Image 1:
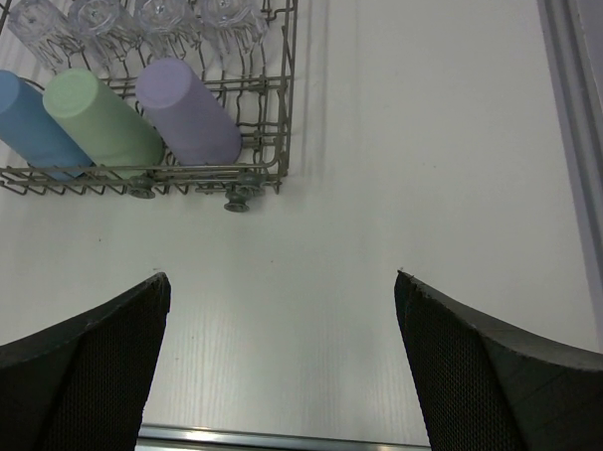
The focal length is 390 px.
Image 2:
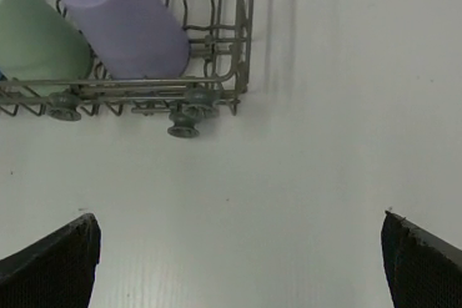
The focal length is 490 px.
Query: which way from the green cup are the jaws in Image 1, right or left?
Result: right
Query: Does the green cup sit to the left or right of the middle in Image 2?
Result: left
